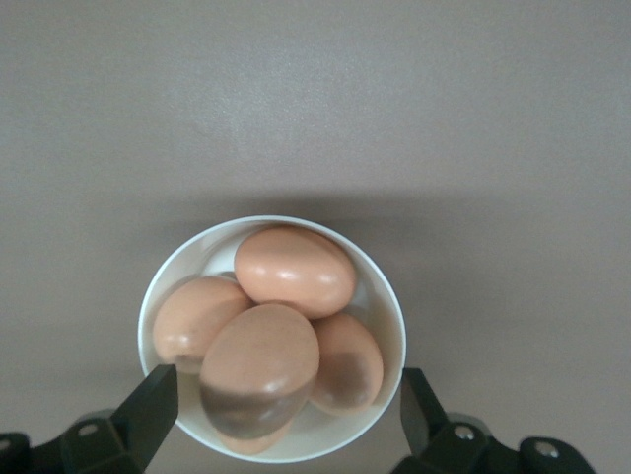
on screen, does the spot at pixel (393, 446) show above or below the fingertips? below
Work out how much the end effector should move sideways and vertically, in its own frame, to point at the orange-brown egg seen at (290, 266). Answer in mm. left by 1 / up by 47
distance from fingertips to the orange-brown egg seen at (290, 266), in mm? 48
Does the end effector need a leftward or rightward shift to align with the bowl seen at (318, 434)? right
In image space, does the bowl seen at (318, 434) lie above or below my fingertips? below
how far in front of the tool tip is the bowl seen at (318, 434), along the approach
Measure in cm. 1.7
